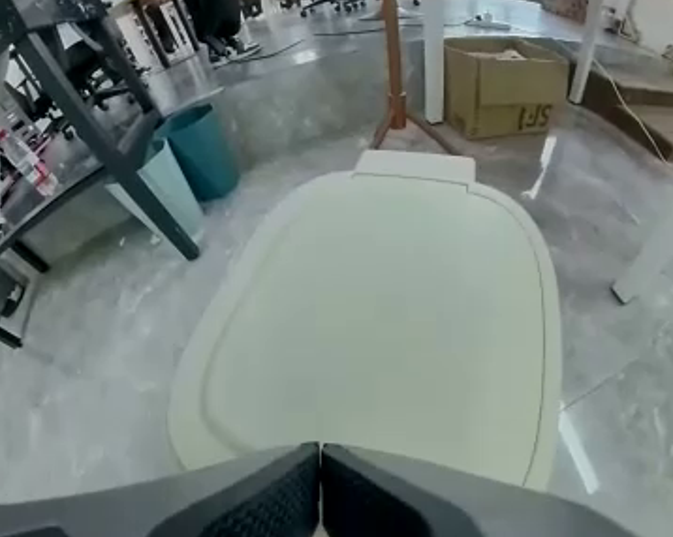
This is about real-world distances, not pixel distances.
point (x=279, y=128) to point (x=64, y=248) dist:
45.8 inches.
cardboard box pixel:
(x=504, y=89)
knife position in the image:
Knife not visible.
